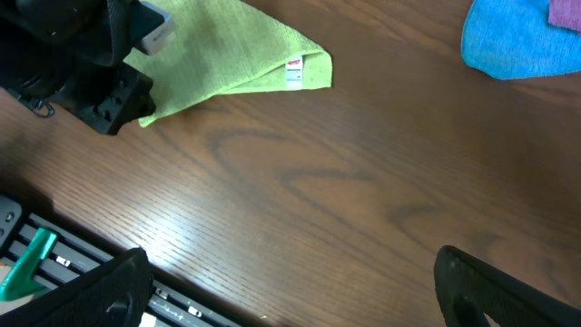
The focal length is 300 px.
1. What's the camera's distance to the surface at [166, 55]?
It's roughly 38.4 centimetres from the lens.
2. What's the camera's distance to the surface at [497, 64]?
It's roughly 35.5 centimetres from the lens.
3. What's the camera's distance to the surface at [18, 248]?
It's roughly 32.8 centimetres from the lens.
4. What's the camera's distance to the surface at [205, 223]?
It's roughly 34.6 centimetres from the lens.
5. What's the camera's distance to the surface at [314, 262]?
It's roughly 33.5 centimetres from the lens.
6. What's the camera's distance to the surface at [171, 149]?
It's roughly 36.3 centimetres from the lens.
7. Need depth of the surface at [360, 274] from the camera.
Roughly 33.0 centimetres.
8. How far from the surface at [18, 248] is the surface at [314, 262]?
~33.3 centimetres
